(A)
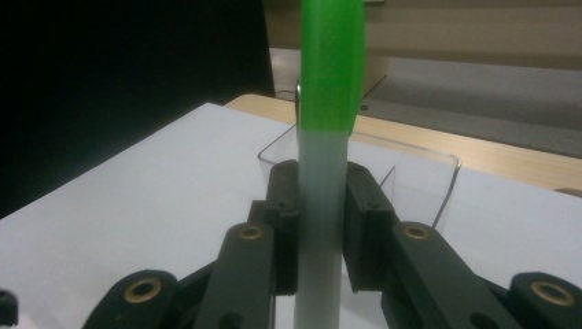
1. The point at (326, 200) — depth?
~8.4 cm
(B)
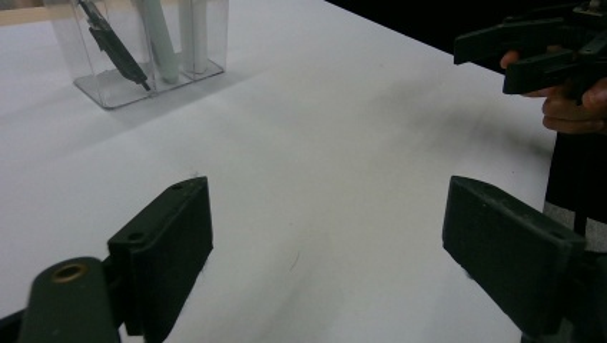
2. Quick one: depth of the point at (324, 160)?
~25.6 cm
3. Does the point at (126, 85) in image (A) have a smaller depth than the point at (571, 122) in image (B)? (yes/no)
no
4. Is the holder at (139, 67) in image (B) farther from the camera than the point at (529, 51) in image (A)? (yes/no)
no
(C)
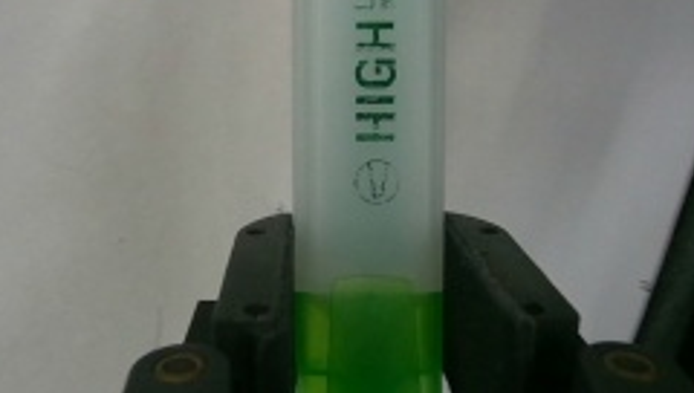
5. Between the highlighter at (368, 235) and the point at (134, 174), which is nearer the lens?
the highlighter at (368, 235)
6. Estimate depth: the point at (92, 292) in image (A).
~26.9 cm
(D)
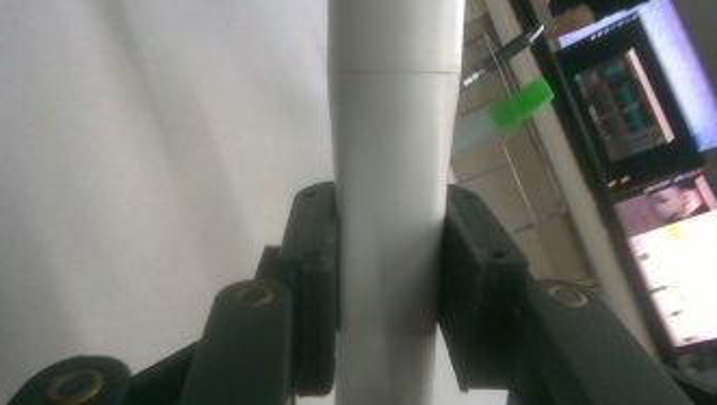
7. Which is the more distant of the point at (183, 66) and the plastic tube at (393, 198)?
the point at (183, 66)
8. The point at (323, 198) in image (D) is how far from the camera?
~9.6 cm
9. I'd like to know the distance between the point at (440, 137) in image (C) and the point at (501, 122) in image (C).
~10.9 cm
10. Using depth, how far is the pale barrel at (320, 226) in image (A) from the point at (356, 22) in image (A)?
~5.5 cm
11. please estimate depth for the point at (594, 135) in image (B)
~28.7 cm
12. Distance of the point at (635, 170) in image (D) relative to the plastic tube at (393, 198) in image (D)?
~182.6 cm
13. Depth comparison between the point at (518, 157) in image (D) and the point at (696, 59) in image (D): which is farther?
the point at (696, 59) in image (D)
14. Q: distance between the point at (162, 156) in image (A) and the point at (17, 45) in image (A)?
~50.8 cm
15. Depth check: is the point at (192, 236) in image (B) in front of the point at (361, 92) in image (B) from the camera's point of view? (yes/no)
yes
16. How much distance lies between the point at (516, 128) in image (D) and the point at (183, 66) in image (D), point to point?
~24.9 cm
